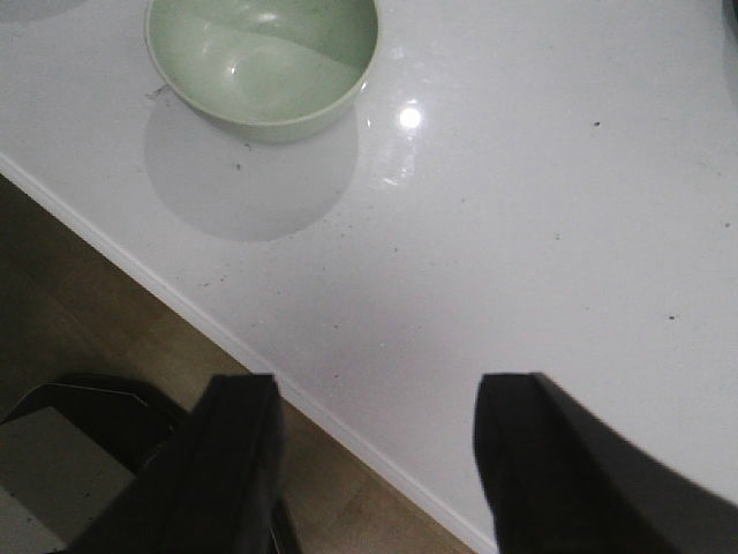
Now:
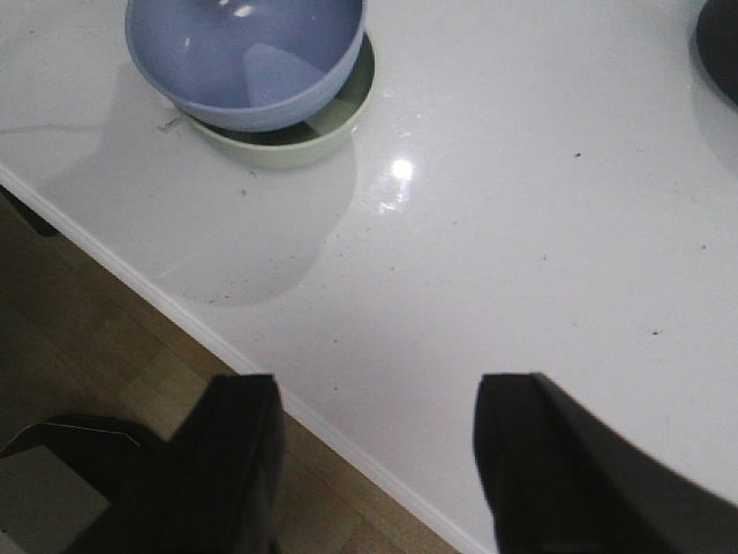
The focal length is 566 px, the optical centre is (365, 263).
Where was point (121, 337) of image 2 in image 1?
[126, 297]
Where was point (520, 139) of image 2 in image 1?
[535, 106]
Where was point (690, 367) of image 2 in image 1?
[706, 353]
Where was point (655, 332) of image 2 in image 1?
[671, 317]
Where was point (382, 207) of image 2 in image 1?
[385, 182]
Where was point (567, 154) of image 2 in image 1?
[586, 122]
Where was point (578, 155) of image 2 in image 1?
[597, 124]
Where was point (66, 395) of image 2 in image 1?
[73, 354]
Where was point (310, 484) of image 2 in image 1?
[316, 442]
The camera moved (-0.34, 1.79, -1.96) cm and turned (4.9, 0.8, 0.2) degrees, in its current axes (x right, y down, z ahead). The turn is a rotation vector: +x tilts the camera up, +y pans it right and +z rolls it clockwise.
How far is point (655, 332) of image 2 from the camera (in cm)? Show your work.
Match in image 1: (671, 317)
Lens distortion: small
Corrected for the turn = (671, 317) rotated by (-4.9, -0.8, -0.2) degrees = (665, 365)
Disparity in y = 365 - 332 = 33 px
Pixels from centre = 365 - 263 = 102 px
Depth = (focal length × move down - pixels from centre × move ahead) / disparity = (566 × 1.79 - 102 × (-1.96)) / 33 = (1013.14 - (-199.92)) / 33 = 1213.06 / 33 = 36.8 cm
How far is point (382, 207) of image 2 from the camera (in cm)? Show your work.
Match in image 1: (385, 182)
Lens distortion: small
Corrected for the turn = (385, 182) rotated by (-4.9, -0.8, -0.2) degrees = (377, 231)
Disparity in y = 231 - 207 = 24 px
Pixels from centre = 231 - 263 = -32 px
Depth = (focal length × move down - pixels from centre × move ahead) / disparity = (566 × 1.79 - (-32) × (-1.96)) / 24 = (1013.14 - 62.72) / 24 = 950.42 / 24 = 39.6 cm
